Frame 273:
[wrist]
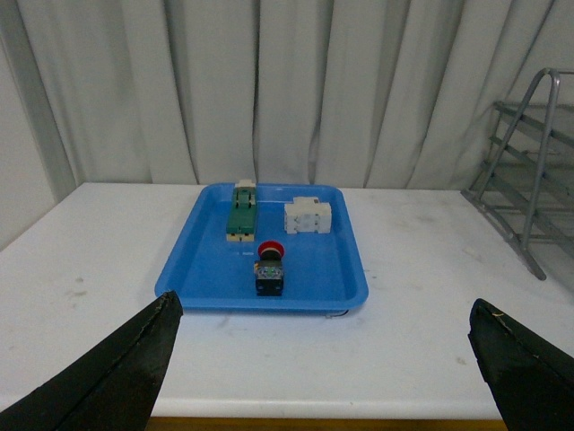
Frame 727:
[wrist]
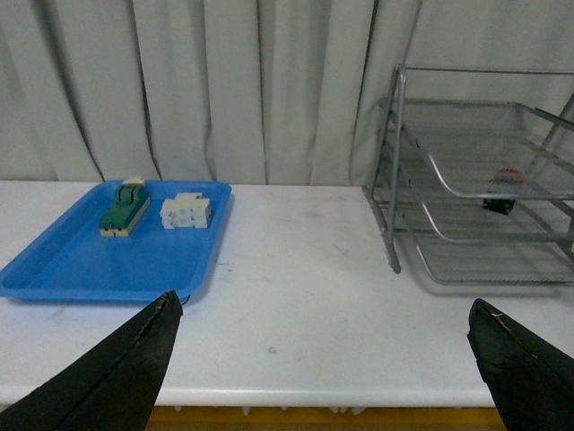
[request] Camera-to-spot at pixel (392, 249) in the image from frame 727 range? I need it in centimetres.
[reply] 55.5 cm
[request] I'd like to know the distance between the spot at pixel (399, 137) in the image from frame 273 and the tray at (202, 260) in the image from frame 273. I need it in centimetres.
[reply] 43.2 cm
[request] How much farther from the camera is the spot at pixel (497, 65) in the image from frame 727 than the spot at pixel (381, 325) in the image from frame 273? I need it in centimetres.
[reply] 19.0 cm
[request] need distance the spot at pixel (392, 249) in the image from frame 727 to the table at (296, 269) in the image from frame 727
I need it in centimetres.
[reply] 15.5 cm
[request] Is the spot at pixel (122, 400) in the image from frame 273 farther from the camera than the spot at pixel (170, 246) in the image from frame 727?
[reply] nope
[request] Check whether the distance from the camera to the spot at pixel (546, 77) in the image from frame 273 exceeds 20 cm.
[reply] yep
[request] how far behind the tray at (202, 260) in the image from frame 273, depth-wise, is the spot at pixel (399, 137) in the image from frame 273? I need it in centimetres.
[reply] 15.2 cm
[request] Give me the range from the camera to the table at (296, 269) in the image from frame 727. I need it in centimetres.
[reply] 52.5 cm
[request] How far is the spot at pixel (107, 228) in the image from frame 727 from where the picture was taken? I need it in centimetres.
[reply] 57.8 cm
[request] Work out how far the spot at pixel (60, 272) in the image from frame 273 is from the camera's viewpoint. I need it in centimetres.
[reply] 50.7 cm
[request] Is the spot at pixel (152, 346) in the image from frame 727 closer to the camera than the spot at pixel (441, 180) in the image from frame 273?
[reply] yep
